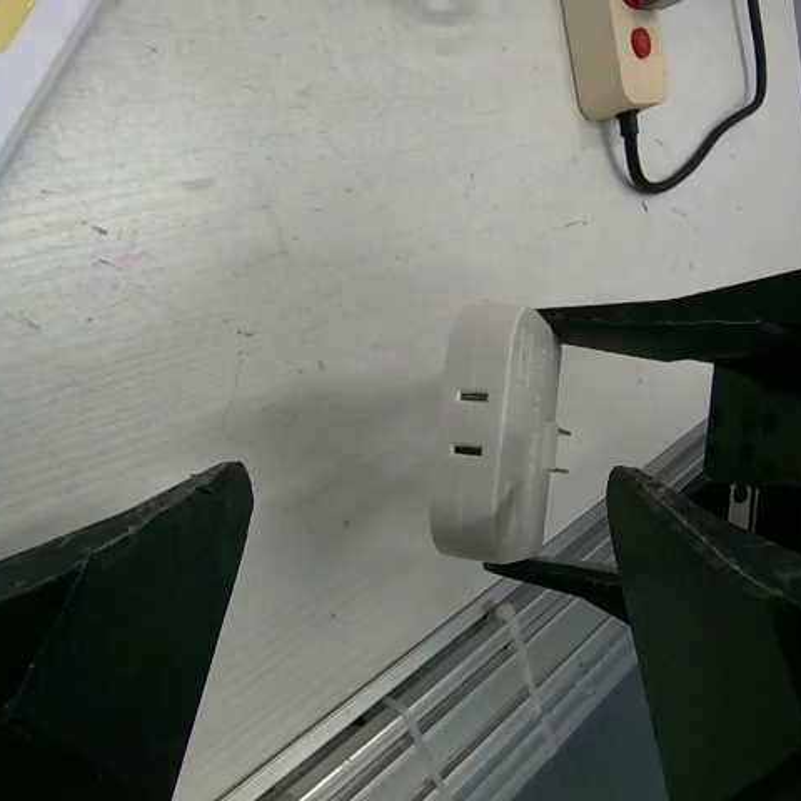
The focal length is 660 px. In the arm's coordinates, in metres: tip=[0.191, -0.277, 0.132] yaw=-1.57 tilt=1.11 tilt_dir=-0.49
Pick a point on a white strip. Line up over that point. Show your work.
White strip: at (392, 705)
Going straight down, the gripper lands at: (215, 458)
Error right in the image ~ 0.085 m
Error up in the image ~ -0.114 m
Image right, in the arm's axes = (cos(yaw), sin(yaw)) = (cos(-1.57), sin(-1.57)) = (0.001, -1.000)
Image up, in the arm's axes = (-sin(yaw), cos(yaw)) = (1.000, 0.001)
Move = error right * image right + error up * image up = 0.085 * (0.001, -1.000) + (-0.114) * (1.000, 0.001) = (-0.114, -0.085) m
Goal = tip + move = (0.191, -0.277) + (-0.114, -0.085) = (0.077, -0.362) m
Distance to move = sqrt((-0.114)**2 + (-0.085)**2) = 0.142 m
Lined up before moving (within 0.02 m)? 0.142 >= 0.02, so no
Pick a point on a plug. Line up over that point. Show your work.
Plug: at (498, 438)
Going straight down, the gripper lands at: (215, 458)
Error right in the image ~ 0.014 m
Error up in the image ~ 0.010 m
Image right, in the arm's axes = (cos(yaw), sin(yaw)) = (cos(-1.57), sin(-1.57)) = (0.001, -1.000)
Image up, in the arm's axes = (-sin(yaw), cos(yaw)) = (1.000, 0.001)
Move = error right * image right + error up * image up = 0.014 * (0.001, -1.000) + 0.010 * (1.000, 0.001) = (0.010, -0.014) m
Goal = tip + move = (0.191, -0.277) + (0.010, -0.014) = (0.201, -0.291) m
Distance to move = sqrt(0.010**2 + (-0.014)**2) = 0.017 m
Lined up before moving (within 0.02 m)? 0.017 < 0.02, so yes
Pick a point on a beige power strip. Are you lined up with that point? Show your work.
Beige power strip: at (616, 37)
Going straight down, the gripper lands at: (215, 458)
Error right in the image ~ 0.187 m
Error up in the image ~ 0.211 m
Image right, in the arm's axes = (cos(yaw), sin(yaw)) = (cos(-1.57), sin(-1.57)) = (0.001, -1.000)
Image up, in the arm's axes = (-sin(yaw), cos(yaw)) = (1.000, 0.001)
Move = error right * image right + error up * image up = 0.187 * (0.001, -1.000) + 0.211 * (1.000, 0.001) = (0.211, -0.187) m
Goal = tip + move = (0.191, -0.277) + (0.211, -0.187) = (0.402, -0.464) m
Distance to move = sqrt(0.211**2 + (-0.187)**2) = 0.282 m
Lined up (within 0.02 m)? 0.282 >= 0.02, so no
